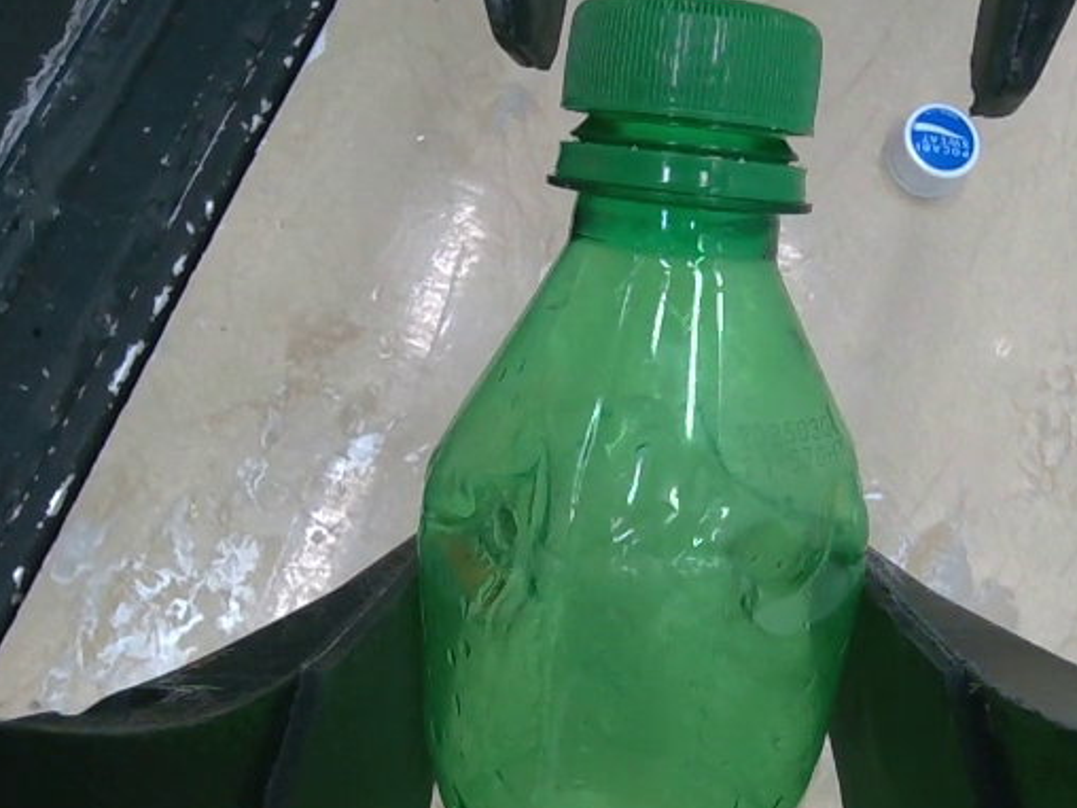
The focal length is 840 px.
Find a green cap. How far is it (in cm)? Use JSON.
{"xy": [673, 56], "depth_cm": 8.6}
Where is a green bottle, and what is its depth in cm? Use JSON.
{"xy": [643, 527], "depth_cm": 9.2}
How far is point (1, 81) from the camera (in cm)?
25.9
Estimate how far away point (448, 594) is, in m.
0.104
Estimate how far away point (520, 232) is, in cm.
28.4
